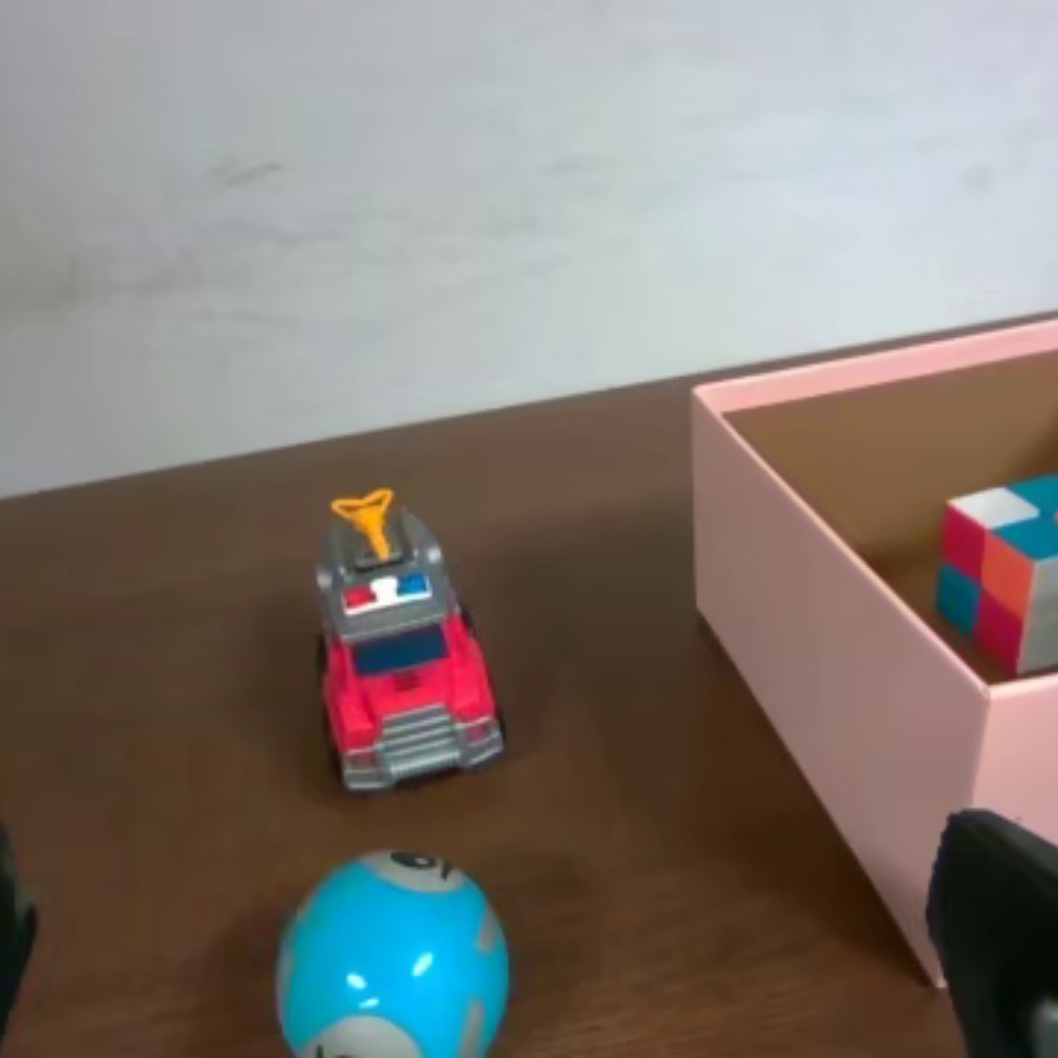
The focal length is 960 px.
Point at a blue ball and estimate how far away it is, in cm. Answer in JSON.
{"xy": [398, 959], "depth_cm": 22.6}
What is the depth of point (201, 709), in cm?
40.4
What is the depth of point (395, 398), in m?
0.627
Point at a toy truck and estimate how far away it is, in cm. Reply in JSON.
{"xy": [415, 724], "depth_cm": 32.7}
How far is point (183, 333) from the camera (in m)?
0.589
